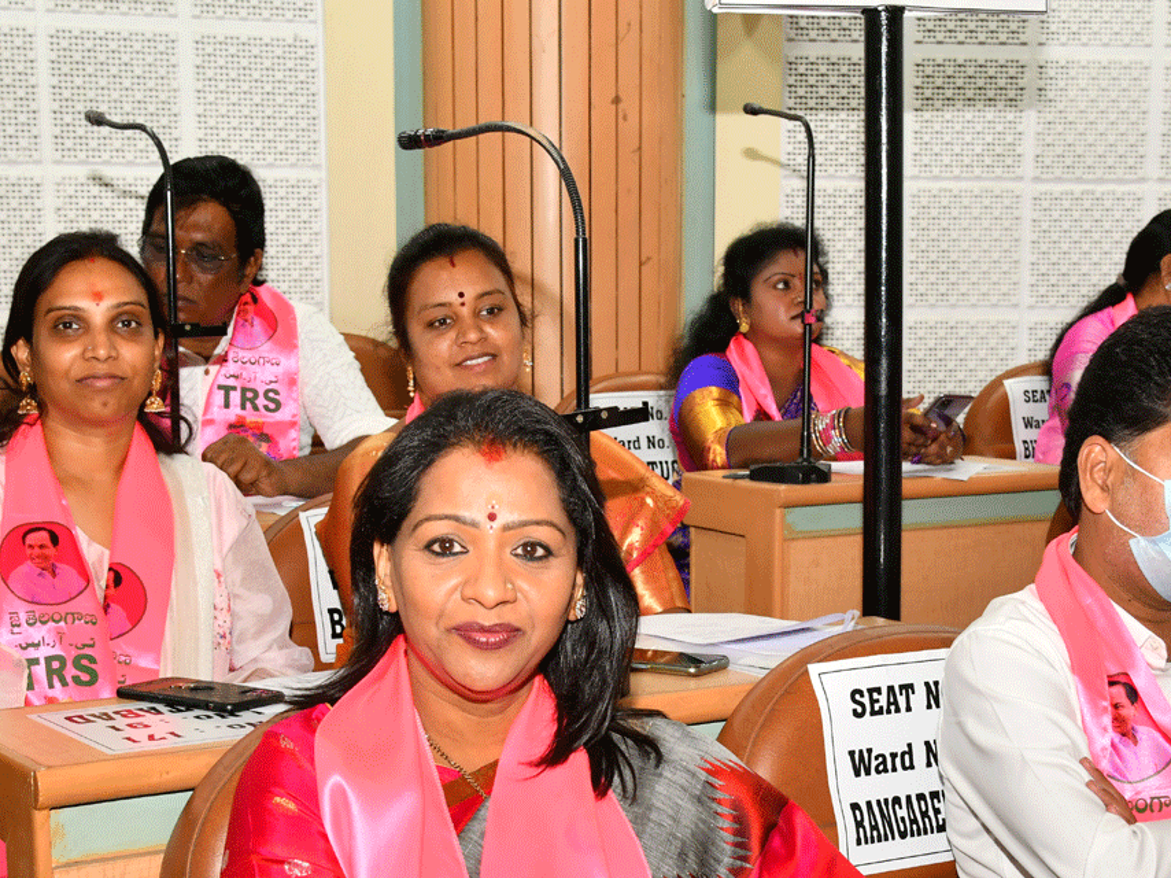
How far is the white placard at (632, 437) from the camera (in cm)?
491.8
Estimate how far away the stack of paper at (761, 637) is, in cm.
226.2
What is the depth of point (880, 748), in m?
1.88
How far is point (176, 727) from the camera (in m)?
1.88
